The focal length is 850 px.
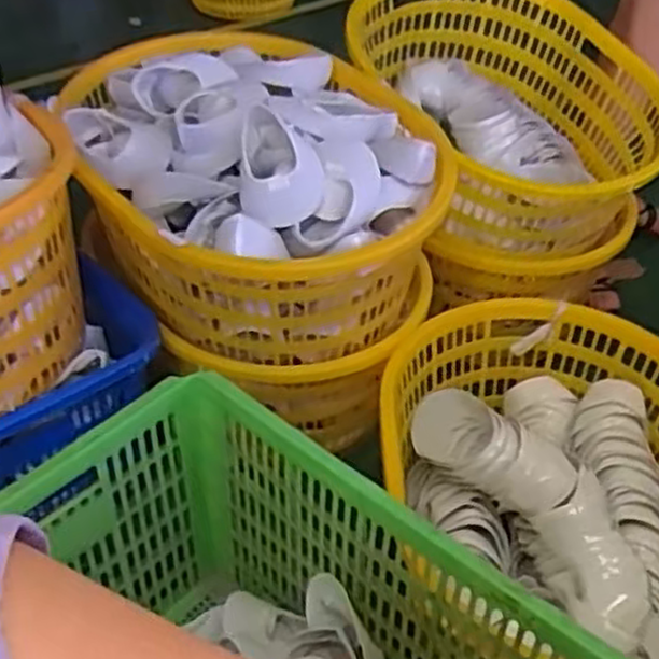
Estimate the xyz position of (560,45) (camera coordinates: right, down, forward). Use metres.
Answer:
(0.431, -0.529, 1.602)

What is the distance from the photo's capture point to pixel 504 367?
1360mm

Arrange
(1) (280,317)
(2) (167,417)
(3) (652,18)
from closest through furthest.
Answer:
(2) (167,417) < (1) (280,317) < (3) (652,18)

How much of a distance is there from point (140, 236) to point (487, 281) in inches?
24.52

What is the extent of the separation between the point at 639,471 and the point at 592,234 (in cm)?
42.0

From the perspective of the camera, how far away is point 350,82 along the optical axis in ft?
4.452

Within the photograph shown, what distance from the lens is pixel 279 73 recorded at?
135.5cm

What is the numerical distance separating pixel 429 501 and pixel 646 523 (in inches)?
12.11

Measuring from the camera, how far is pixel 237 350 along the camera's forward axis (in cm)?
121.3

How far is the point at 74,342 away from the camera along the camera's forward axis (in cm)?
122.0

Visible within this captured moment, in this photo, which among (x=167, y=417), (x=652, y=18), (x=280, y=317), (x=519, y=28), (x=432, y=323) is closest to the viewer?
(x=167, y=417)

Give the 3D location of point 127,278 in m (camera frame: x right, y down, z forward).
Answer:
(-0.300, -0.076, 1.271)

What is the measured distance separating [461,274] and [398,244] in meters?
0.432

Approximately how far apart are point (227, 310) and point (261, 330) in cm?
5.4

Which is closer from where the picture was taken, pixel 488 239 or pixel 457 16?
pixel 488 239

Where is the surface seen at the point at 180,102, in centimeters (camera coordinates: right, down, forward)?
(-21.2, -32.1, 122.2)

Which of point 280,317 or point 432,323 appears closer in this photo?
point 280,317

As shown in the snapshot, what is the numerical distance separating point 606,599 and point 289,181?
25.75 inches

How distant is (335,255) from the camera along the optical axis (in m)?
1.029

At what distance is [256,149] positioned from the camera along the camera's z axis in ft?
3.772

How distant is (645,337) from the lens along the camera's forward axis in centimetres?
128.5

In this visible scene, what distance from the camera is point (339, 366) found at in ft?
3.985

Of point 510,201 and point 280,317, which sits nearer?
point 280,317
